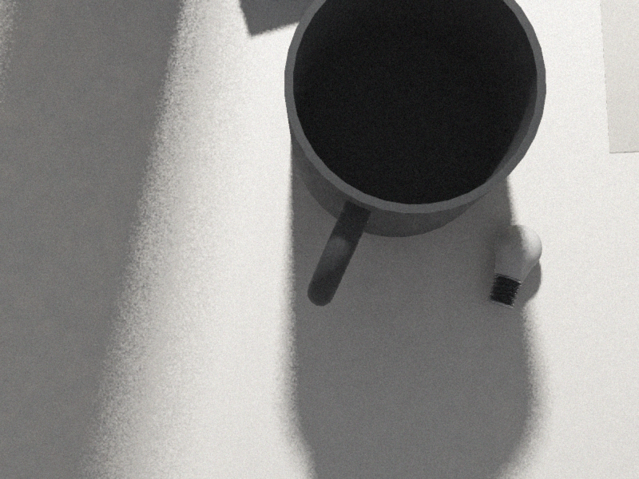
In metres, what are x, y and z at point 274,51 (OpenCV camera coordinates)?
(-0.019, -0.079, 0.540)

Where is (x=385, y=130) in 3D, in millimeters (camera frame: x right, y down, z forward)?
(27, -45, 533)

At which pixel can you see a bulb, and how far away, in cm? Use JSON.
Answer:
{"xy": [513, 262], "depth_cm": 51.6}

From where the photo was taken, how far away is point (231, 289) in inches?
20.97

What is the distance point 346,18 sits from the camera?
18.98 inches

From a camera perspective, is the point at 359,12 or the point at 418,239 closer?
the point at 359,12

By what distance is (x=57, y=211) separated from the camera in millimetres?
535

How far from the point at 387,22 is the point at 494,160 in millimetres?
70

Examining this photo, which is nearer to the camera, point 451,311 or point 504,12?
point 504,12

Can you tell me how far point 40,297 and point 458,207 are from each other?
7.66 inches

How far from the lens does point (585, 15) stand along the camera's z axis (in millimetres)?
541

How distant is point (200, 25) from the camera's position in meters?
0.54

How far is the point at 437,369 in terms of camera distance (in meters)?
0.53

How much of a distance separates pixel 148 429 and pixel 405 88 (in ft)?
0.58

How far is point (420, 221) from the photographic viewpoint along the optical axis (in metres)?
0.46

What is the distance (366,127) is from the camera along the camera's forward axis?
0.53 m

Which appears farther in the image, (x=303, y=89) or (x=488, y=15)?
(x=303, y=89)

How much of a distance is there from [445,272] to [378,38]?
0.334 ft
